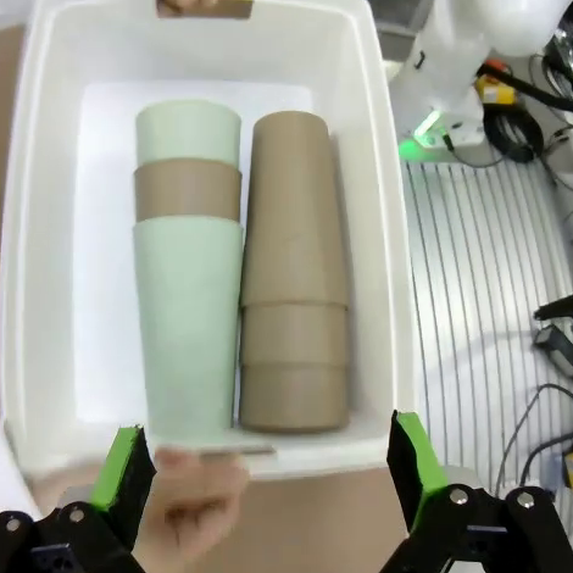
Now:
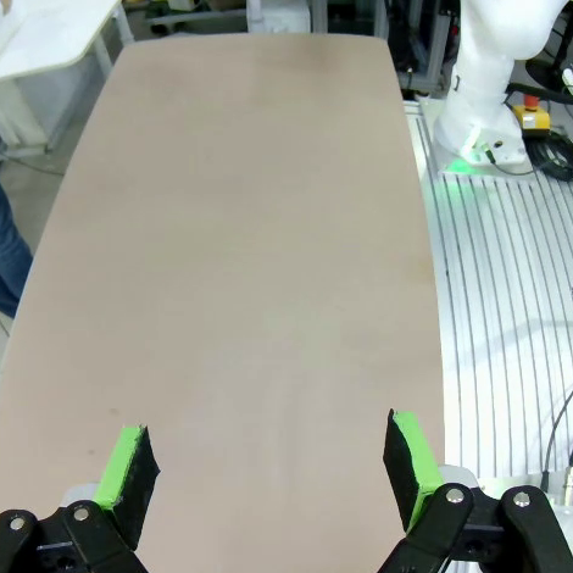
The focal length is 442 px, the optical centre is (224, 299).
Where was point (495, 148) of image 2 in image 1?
[453, 129]
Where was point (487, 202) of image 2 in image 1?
[440, 194]
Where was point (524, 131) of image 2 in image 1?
[484, 107]
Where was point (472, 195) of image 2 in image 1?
[424, 185]
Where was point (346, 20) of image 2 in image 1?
out of view
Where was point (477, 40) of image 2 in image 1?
[454, 16]
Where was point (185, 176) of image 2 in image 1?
hidden
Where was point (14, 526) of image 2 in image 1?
on the gripper
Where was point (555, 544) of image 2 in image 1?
on the gripper
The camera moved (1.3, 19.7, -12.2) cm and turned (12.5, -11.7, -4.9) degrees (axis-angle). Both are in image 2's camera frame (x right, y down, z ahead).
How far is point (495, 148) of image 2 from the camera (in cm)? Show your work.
In image 1: (453, 129)
Lens distortion: too large to triangulate
Depth ≈ 77.1 cm
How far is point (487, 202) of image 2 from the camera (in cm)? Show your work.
In image 1: (440, 194)
Lens distortion: too large to triangulate
Depth ≈ 76.8 cm
